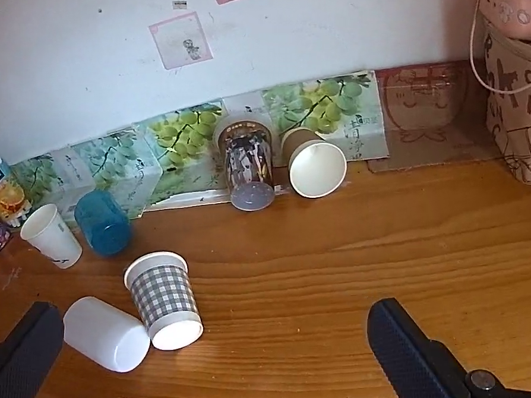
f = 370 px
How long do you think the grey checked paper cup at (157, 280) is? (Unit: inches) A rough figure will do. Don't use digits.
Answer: Four inches
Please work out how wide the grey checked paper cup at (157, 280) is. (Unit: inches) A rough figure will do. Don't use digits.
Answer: Two inches
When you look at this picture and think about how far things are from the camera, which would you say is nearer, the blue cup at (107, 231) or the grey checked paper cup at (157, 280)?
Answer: The grey checked paper cup
